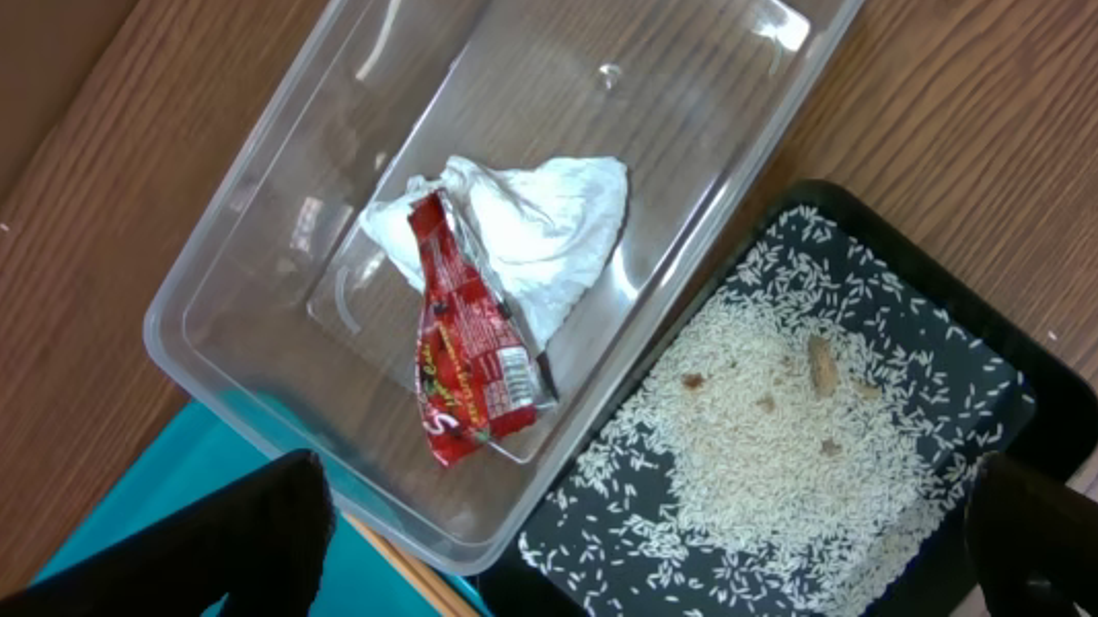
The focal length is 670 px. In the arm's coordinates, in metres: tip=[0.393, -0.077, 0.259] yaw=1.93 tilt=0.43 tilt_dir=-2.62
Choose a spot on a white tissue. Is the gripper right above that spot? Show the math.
White tissue: at (543, 212)
Where the gripper would land: (683, 307)
Gap right in the image ≈ -0.072 m
Gap up in the image ≈ 0.050 m
Image right, in the arm's axes = (cos(yaw), sin(yaw)) = (cos(1.93), sin(1.93)) = (-0.352, 0.936)
Image up, in the arm's axes = (-sin(yaw), cos(yaw)) = (-0.936, -0.352)
Move = gap right × image right + gap up × image up = -0.072 × (-0.352, 0.936) + 0.050 × (-0.936, -0.352) = (-0.021, -0.085) m
Goal = tip + move = (0.393, -0.077) + (-0.021, -0.085) = (0.372, -0.162) m
Length of the move = √((-0.021)² + (-0.085)²) = 0.088 m
Lined up (within 0.02 m)? 0.088 ≥ 0.02, so no
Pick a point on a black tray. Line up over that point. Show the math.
Black tray: at (1055, 439)
Where the gripper would land: (683, 307)
Gap right in the image ≈ 0.183 m
Gap up in the image ≈ -0.060 m
Image right, in the arm's axes = (cos(yaw), sin(yaw)) = (cos(1.93), sin(1.93)) = (-0.352, 0.936)
Image up, in the arm's axes = (-sin(yaw), cos(yaw)) = (-0.936, -0.352)
Move = gap right × image right + gap up × image up = 0.183 × (-0.352, 0.936) + (-0.060) × (-0.936, -0.352) = (-0.008, 0.192) m
Goal = tip + move = (0.393, -0.077) + (-0.008, 0.192) = (0.385, 0.115) m
Length of the move = √((-0.008)² + 0.192²) = 0.192 m
Lined up before moving (within 0.02 m)? 0.192 ≥ 0.02, so no
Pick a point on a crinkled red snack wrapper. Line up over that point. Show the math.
Crinkled red snack wrapper: at (476, 367)
Where the gripper would land: (683, 307)
Gap right in the image ≈ -0.105 m
Gap up in the image ≈ -0.029 m
Image right, in the arm's axes = (cos(yaw), sin(yaw)) = (cos(1.93), sin(1.93)) = (-0.352, 0.936)
Image up, in the arm's axes = (-sin(yaw), cos(yaw)) = (-0.936, -0.352)
Move = gap right × image right + gap up × image up = -0.105 × (-0.352, 0.936) + (-0.029) × (-0.936, -0.352) = (0.064, -0.088) m
Goal = tip + move = (0.393, -0.077) + (0.064, -0.088) = (0.457, -0.165) m
Length of the move = √(0.064² + (-0.088)²) = 0.109 m
Lined up before moving (within 0.02 m)? 0.109 ≥ 0.02, so no
